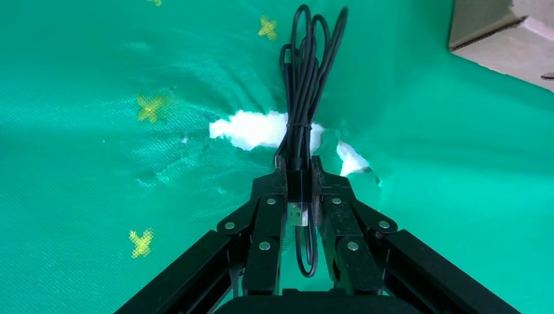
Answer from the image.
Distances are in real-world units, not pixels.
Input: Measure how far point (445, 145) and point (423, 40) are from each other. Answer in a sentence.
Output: It's about 5.2 cm.
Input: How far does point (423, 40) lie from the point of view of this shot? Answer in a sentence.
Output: It's 13.5 cm away.
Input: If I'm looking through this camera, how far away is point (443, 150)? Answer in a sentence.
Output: The depth is 13.9 cm.
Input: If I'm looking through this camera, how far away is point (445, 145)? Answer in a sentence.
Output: I'd estimate 14.0 cm.
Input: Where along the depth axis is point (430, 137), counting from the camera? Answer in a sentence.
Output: It's roughly 13.7 cm from the lens.
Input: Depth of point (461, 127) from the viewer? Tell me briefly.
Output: Depth: 14.2 cm.
